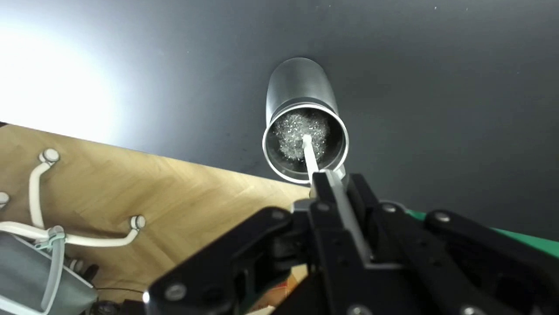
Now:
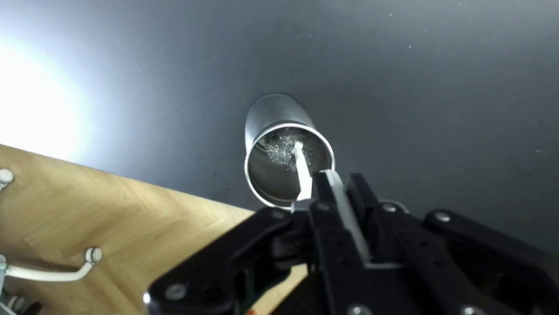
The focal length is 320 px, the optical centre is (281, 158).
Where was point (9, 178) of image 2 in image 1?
[56, 157]
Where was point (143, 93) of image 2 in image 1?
[168, 76]
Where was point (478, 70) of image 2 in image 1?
[511, 26]
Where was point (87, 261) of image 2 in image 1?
[133, 228]
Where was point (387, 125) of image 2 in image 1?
[412, 92]
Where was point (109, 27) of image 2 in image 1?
[130, 14]
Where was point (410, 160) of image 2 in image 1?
[436, 125]
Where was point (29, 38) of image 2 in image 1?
[59, 31]
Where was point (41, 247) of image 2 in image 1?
[91, 217]
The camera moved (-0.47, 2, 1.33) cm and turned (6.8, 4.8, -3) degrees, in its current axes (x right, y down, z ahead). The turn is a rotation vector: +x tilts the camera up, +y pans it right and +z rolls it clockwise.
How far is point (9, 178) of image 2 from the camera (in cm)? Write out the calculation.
Match in image 1: (56, 157)
Lens distortion: small
Without the rotation = (56, 157) rotated by (-6.8, -4.8, 3) degrees = (11, 183)
Disparity in y = 183 − 178 = 5 px, too small to triangulate
Estimated depth ≈ 130.0 cm
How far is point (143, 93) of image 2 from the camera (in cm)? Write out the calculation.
Match in image 1: (168, 76)
Lens distortion: small
Without the rotation = (168, 76) rotated by (-6.8, -4.8, 3) degrees = (144, 107)
Disparity in y = 107 − 93 = 14 px
Pixels from centre = 107 − 158 = -51 px
Depth = (focal length × move down − pixels from centre × move ahead) / disparity = (320 × 2 − (-51) × 1.33) / 14 = (640 − (-67.83)) / 14 = 707.83 / 14 = 50.6 cm
